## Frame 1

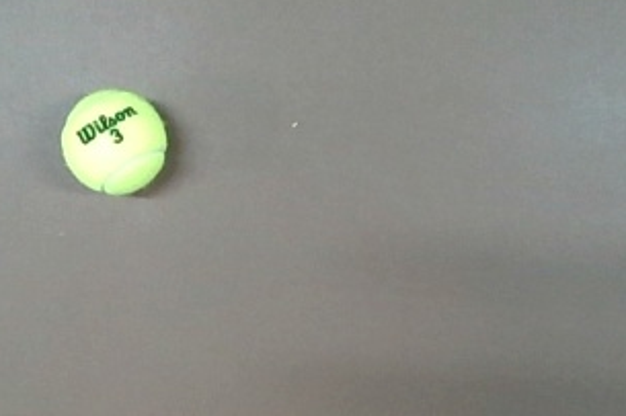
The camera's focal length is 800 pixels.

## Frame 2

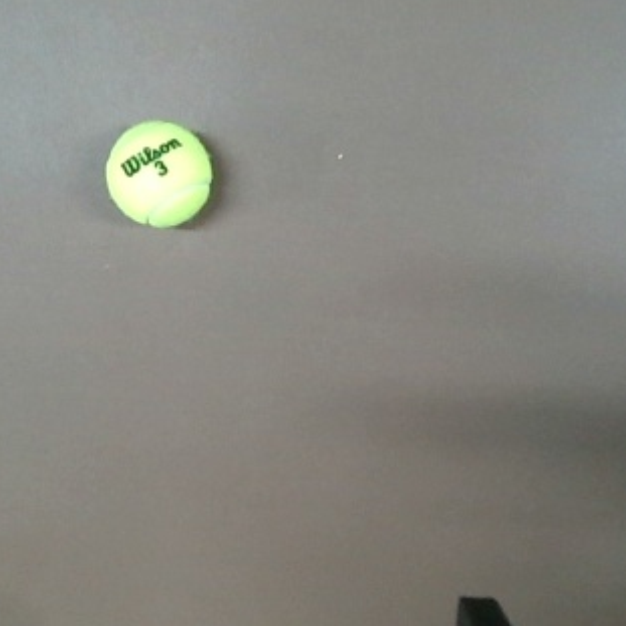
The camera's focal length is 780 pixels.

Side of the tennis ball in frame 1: left.
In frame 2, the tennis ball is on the left.
